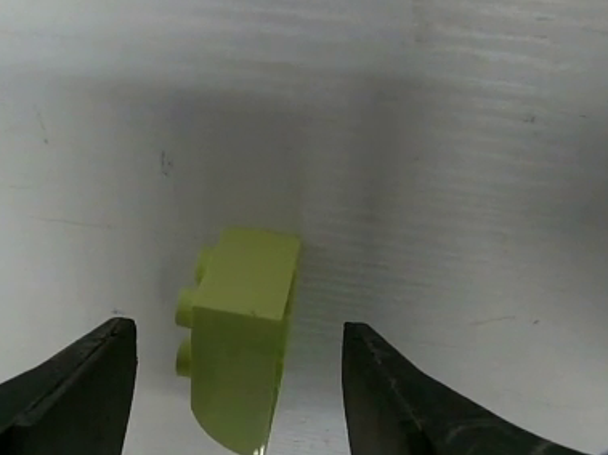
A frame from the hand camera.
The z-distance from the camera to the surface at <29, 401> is 8.9 centimeters.
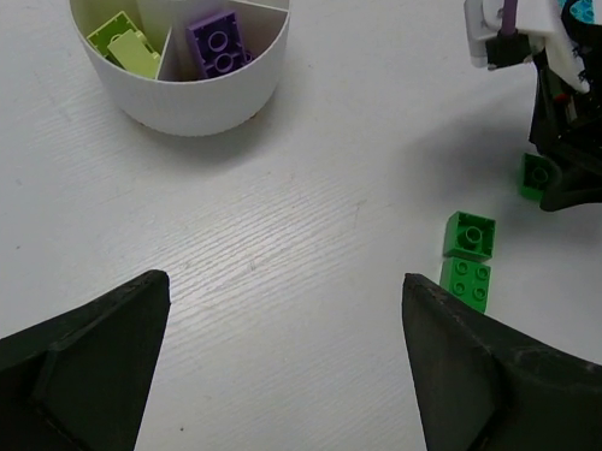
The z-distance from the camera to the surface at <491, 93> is 43.5 centimeters.
